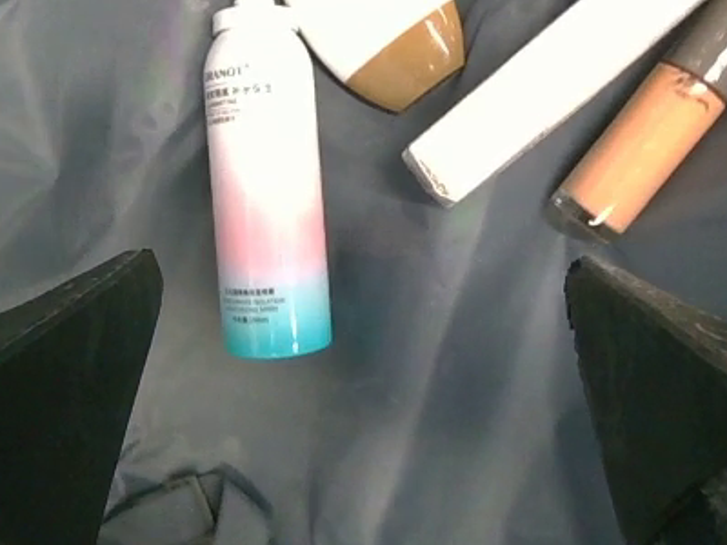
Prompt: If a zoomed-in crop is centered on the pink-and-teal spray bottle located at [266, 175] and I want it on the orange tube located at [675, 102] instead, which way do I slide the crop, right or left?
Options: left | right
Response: right

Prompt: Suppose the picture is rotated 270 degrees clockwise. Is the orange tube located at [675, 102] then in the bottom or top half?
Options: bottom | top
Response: top

